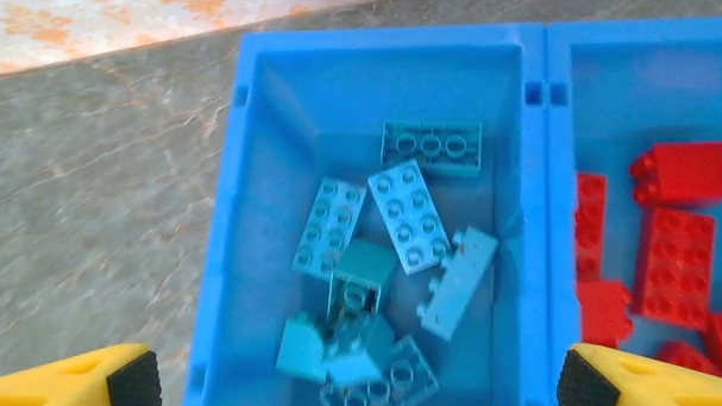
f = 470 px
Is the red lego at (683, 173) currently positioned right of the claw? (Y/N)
Y
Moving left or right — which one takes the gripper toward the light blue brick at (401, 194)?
right
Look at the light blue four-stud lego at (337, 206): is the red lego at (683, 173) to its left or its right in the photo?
right
